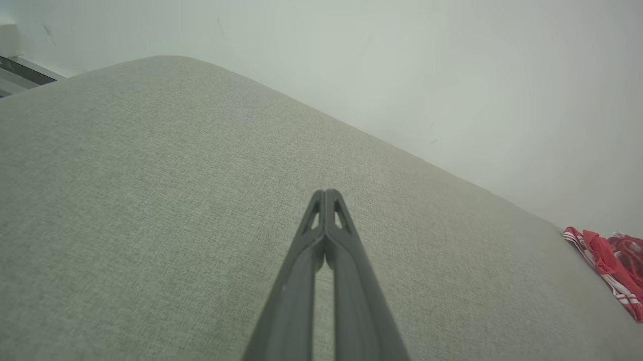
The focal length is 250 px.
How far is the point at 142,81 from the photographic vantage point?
0.297m

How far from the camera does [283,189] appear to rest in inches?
9.15

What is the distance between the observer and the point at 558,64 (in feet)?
1.602

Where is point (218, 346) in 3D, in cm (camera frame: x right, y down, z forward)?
(-5.7, 9.6, 13.4)

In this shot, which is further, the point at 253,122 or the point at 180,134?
the point at 253,122

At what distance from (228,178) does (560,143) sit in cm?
76.2

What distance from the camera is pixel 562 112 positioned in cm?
53.8

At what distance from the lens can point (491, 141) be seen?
1.949ft

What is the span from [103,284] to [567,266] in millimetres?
559

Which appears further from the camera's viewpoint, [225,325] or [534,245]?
[534,245]

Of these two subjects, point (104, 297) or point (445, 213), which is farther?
point (445, 213)

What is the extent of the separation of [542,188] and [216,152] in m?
0.817

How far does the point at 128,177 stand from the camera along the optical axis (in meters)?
0.183

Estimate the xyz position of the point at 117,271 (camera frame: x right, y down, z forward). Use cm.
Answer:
(-11.7, 5.7, 13.8)

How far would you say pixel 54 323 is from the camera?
0.113 m

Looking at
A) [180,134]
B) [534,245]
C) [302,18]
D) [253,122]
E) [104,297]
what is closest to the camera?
[104,297]

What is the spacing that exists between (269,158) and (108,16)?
61.7 cm

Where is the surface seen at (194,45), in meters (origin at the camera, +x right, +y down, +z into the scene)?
(-0.285, -0.292, 0.548)

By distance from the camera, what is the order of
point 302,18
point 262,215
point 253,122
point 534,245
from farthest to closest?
point 302,18
point 534,245
point 253,122
point 262,215

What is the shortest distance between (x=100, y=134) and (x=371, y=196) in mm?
263

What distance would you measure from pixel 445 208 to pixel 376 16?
0.396 metres

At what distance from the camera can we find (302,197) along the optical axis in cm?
23.4

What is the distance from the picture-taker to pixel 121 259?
14.3 centimetres
